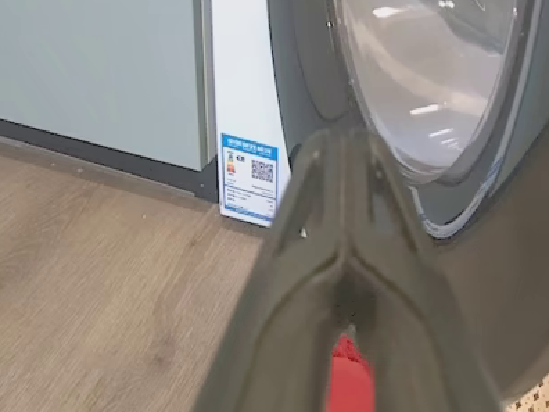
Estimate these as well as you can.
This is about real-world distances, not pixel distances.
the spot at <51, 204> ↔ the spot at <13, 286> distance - 13.2 cm
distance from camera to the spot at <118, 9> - 71.1 cm
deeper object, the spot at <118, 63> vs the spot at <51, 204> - The spot at <51, 204>
